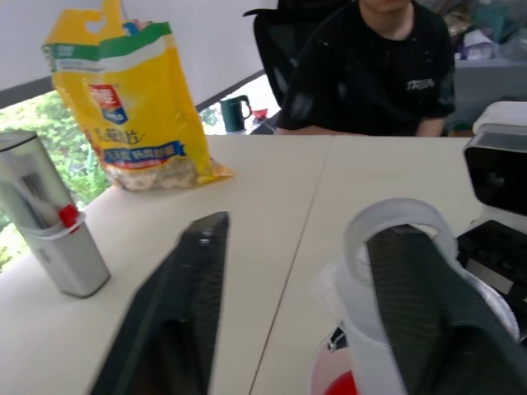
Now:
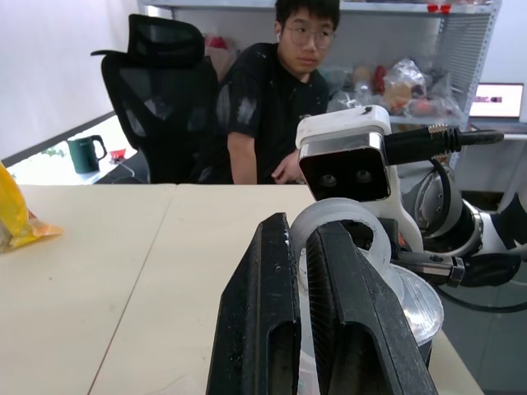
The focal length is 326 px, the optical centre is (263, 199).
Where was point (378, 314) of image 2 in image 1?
on the gripper
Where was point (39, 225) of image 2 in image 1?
[217, 167]
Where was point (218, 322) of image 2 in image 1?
on the gripper
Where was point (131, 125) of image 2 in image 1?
[277, 82]
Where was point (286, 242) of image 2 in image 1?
on the gripper
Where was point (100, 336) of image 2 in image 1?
[280, 264]
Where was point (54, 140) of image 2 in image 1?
[211, 100]
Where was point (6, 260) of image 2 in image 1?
[194, 194]
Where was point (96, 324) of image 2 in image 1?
[275, 254]
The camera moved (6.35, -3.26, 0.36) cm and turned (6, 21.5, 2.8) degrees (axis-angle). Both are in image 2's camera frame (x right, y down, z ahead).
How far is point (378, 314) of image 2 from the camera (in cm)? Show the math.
In image 1: it moves with the camera, so can't triangulate
Depth by eye ≈ 6.3 cm
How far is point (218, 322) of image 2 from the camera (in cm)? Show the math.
In image 1: it moves with the camera, so can't triangulate
Depth by eye ≈ 6.3 cm
